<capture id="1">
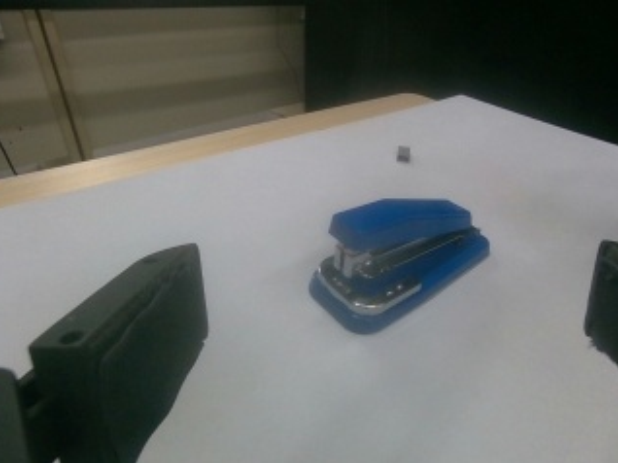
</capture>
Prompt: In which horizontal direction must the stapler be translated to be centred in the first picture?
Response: left

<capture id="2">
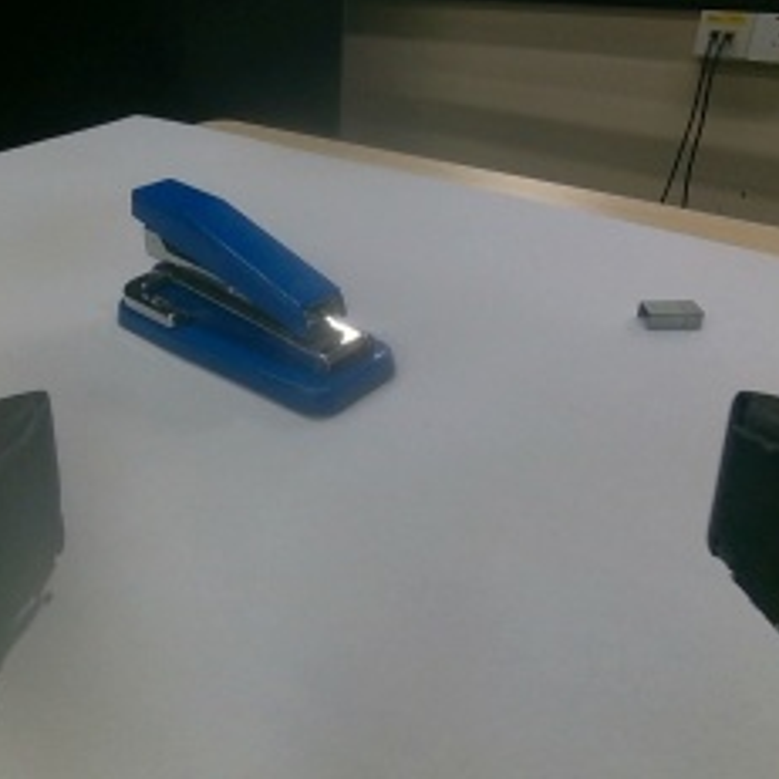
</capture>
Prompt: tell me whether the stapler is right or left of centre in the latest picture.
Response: left

